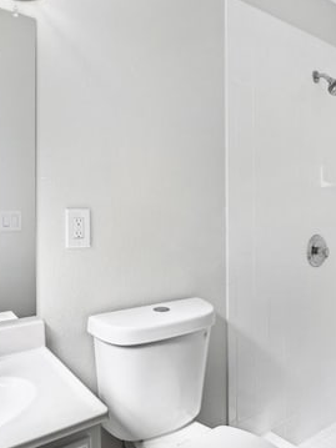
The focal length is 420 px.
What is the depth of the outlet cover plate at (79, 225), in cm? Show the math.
Opposite edges: (78, 207), (77, 248)
Physical size ≈ 12.4 cm
Size in the image = √((78 - 77)² + (248 - 207)²) = 41 px
Depth = focal length · physical size / size in the image = 420 · 12.4 / 41 = 127.0 cm
